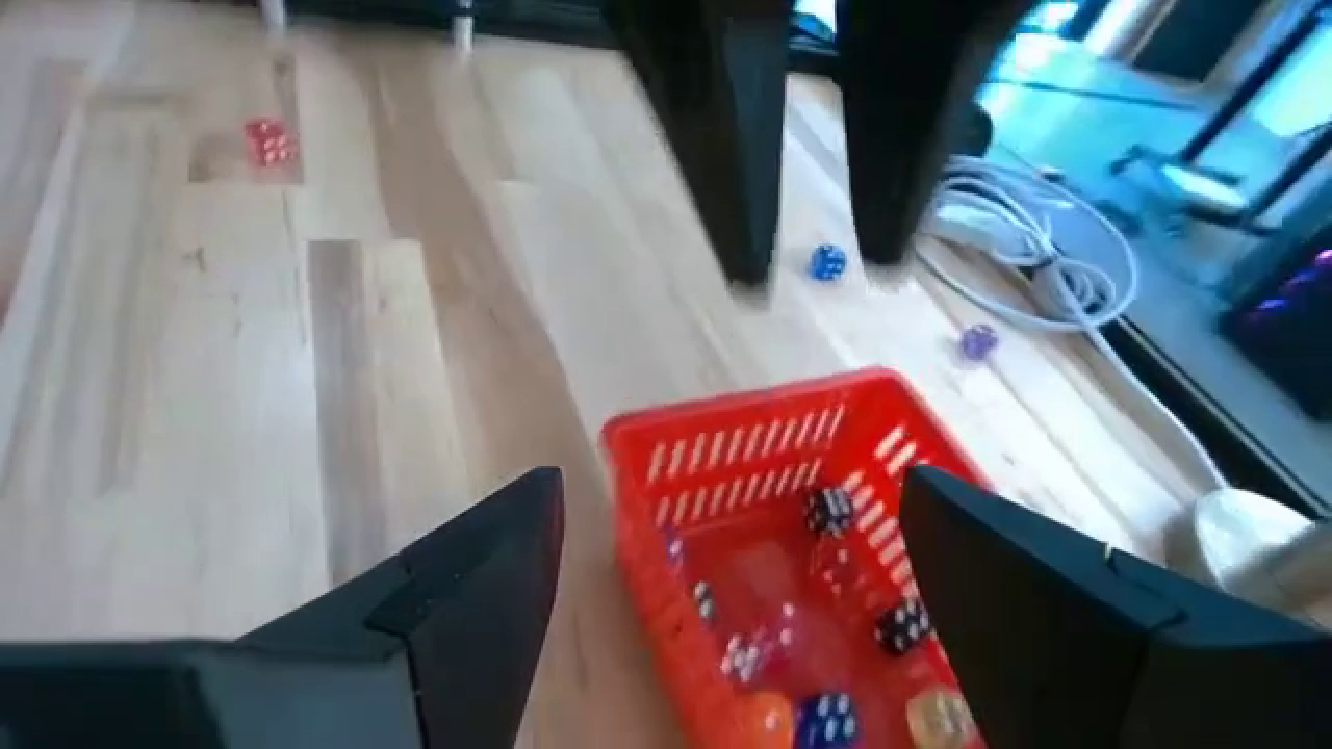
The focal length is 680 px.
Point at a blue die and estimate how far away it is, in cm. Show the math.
Position in the image: (825, 718)
Edge pixels: (798, 720), (856, 720)
Size in the image = 856 − 798 = 58 px
Real size ≈ 1.7 cm
Depth = focal length × real size / size in the image = 680 × 1.7 / 58 = 19.9 cm
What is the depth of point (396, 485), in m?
0.214
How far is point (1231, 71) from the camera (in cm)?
332.7
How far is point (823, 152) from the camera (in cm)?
47.6
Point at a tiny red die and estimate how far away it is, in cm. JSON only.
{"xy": [265, 132], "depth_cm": 31.6}
